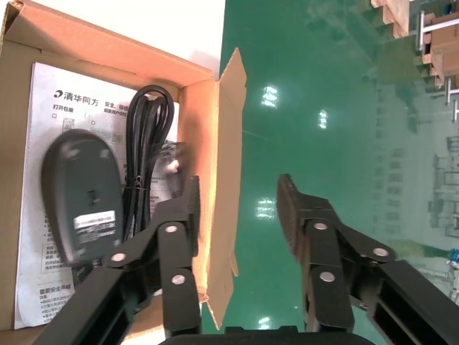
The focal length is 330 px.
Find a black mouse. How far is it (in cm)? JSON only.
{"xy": [82, 192], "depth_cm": 26.4}
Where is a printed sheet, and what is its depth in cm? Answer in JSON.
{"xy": [51, 97], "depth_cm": 26.6}
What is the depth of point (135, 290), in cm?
10.2
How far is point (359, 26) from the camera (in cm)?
248.8
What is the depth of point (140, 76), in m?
0.323
